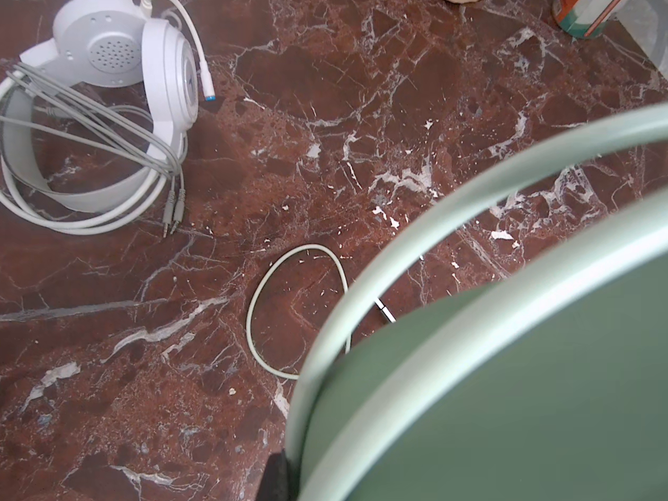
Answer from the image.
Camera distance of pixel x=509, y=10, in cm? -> ~58.1 cm.
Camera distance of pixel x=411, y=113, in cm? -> ~48.0 cm.
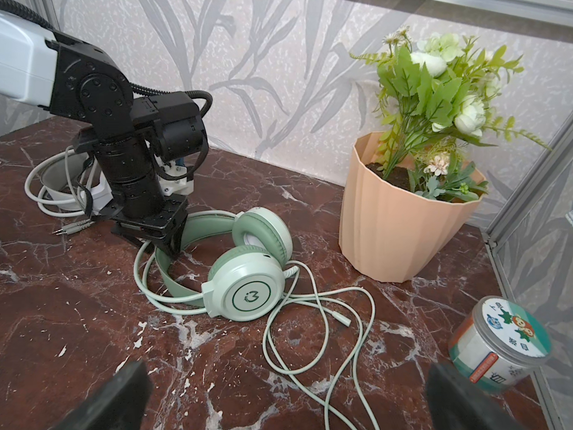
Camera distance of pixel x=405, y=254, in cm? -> ~42.9 cm.
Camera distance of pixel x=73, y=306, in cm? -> ~38.3 cm.
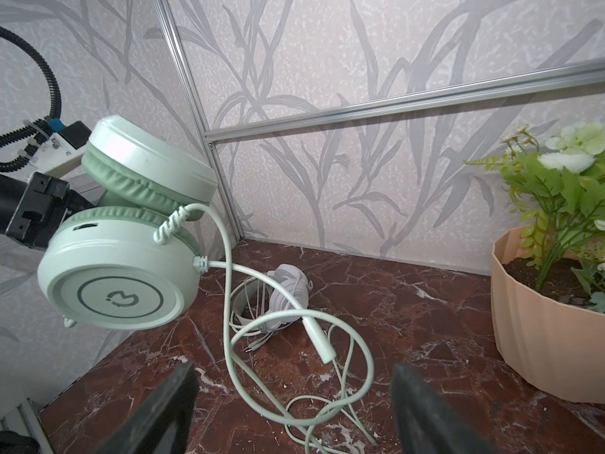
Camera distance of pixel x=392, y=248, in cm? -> ~76.7 cm.
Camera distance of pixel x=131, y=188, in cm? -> ~17.0 cm.
